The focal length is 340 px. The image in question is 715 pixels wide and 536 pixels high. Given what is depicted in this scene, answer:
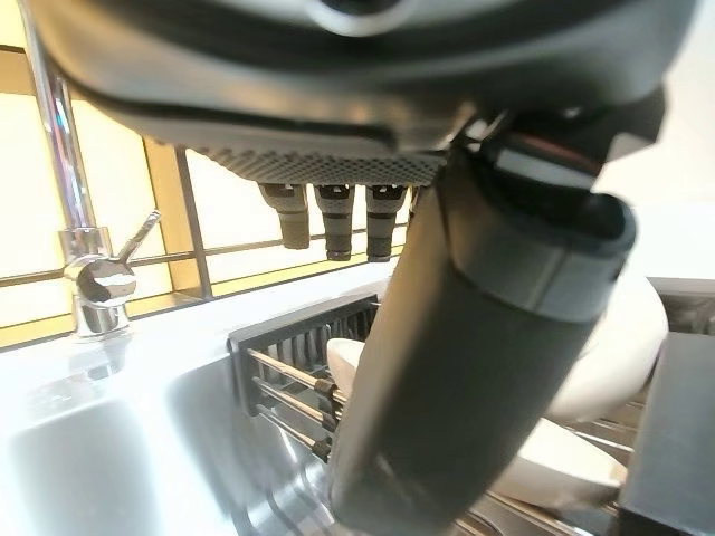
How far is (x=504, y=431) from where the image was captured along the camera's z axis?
0.209 feet

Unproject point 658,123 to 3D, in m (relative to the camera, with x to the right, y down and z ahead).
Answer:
(0.043, -0.024, 0.051)

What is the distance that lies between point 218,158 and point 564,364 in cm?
7.9

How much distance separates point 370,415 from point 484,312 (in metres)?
0.034

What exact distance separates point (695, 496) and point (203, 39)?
0.178 meters

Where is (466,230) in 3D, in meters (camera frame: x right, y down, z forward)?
(0.015, -0.008, 0.053)

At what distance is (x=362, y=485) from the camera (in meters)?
0.077

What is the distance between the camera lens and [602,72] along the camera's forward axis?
0.043 m

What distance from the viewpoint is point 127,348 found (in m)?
0.313

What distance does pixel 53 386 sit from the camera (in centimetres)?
27.7

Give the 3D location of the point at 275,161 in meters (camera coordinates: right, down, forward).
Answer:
(-0.022, -0.027, 0.075)

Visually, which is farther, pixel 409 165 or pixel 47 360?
pixel 47 360

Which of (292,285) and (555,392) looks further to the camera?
(292,285)

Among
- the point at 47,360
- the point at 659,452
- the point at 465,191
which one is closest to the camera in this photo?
the point at 465,191

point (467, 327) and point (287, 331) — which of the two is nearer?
point (467, 327)

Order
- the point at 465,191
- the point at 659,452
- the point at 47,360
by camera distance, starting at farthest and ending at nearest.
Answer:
1. the point at 47,360
2. the point at 659,452
3. the point at 465,191

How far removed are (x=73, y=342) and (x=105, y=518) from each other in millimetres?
164

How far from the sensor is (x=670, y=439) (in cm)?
13.7

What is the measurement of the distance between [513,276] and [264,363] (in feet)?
1.119

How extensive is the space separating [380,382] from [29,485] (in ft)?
1.207

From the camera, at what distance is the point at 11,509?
26.0 centimetres

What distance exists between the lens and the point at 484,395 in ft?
0.197

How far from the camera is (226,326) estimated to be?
1.235 feet
